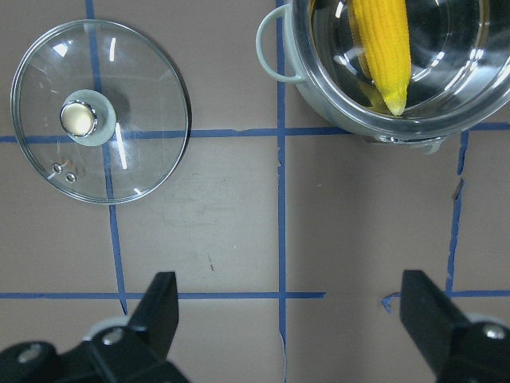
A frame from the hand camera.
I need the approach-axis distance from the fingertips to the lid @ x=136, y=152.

35.1cm

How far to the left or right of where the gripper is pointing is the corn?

Right: 10.5cm

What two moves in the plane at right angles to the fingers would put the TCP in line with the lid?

Left: 18.8cm, then up: 1.8cm

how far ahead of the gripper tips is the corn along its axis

25.5cm

